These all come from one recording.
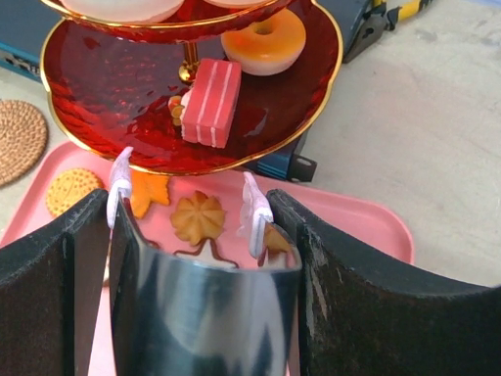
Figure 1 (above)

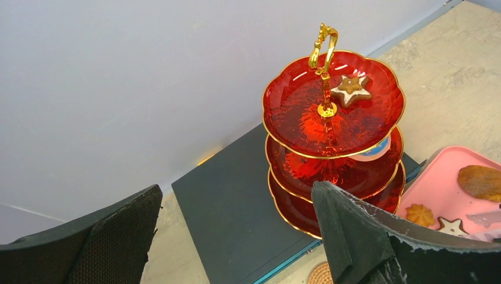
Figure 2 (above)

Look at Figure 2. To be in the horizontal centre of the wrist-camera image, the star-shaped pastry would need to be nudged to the left.
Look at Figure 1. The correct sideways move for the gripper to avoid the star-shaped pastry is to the right.
